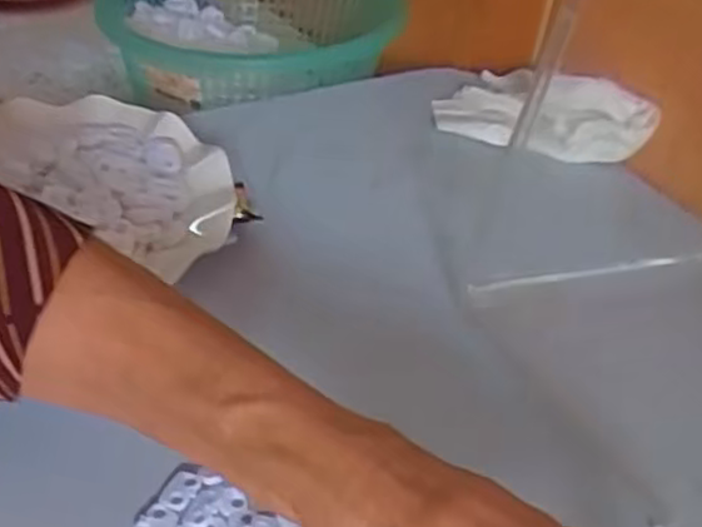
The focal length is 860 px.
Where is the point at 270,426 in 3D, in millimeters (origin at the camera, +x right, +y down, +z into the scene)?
(-25, 49, 259)

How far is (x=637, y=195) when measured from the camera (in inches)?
20.38

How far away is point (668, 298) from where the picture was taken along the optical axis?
1.507 ft

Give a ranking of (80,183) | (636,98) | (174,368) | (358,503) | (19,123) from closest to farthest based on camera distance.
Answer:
1. (358,503)
2. (174,368)
3. (80,183)
4. (19,123)
5. (636,98)

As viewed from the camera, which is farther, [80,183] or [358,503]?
[80,183]

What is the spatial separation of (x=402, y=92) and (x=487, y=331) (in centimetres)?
24.9

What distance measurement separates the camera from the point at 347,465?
253mm

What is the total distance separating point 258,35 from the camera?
80.6 cm

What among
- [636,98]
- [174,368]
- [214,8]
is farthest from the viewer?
[214,8]

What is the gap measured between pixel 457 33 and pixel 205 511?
509mm

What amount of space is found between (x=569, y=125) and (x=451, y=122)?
7.6 centimetres

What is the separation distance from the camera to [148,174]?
1.528ft

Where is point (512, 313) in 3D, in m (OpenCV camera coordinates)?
(0.076, 0.025, 0.437)

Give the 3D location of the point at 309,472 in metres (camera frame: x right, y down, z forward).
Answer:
(-0.013, 0.061, 0.252)

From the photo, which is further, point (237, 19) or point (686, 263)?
point (237, 19)

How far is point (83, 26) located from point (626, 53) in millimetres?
510

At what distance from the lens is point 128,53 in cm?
64.5

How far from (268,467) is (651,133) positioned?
1.268ft

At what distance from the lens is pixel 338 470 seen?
0.25m

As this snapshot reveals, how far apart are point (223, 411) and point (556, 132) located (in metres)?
0.37

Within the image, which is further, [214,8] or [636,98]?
[214,8]

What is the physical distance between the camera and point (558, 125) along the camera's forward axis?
1.852 feet

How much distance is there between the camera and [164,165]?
0.47 m
